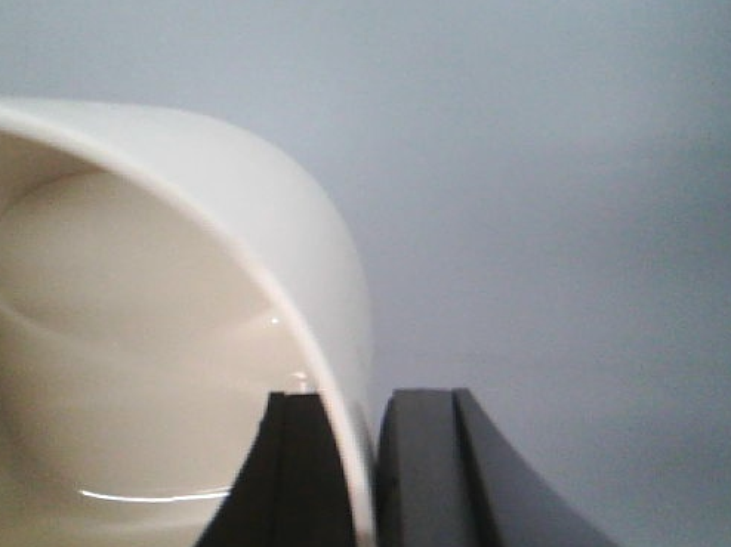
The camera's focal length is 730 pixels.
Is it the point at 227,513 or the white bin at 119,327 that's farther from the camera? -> the white bin at 119,327
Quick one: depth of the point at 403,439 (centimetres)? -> 9.7 cm
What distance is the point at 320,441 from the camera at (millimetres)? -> 96 mm
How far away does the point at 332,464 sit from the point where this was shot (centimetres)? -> 9.2 cm
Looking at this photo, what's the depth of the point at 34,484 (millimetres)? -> 167 mm
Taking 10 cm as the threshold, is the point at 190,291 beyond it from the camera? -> yes
